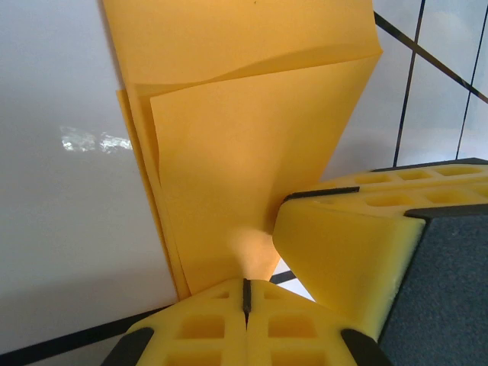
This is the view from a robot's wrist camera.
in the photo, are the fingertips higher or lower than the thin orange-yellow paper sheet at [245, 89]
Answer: In the photo, the fingertips appear lower than the thin orange-yellow paper sheet at [245, 89].
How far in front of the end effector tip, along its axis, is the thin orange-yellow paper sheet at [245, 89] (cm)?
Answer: The along-axis distance from the fingertips to the thin orange-yellow paper sheet at [245, 89] works out to 1.4cm.
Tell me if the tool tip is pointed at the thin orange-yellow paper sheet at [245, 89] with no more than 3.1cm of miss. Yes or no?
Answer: No
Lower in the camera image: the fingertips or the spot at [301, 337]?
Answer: In the camera image, the spot at [301, 337] appears lower than the fingertips.
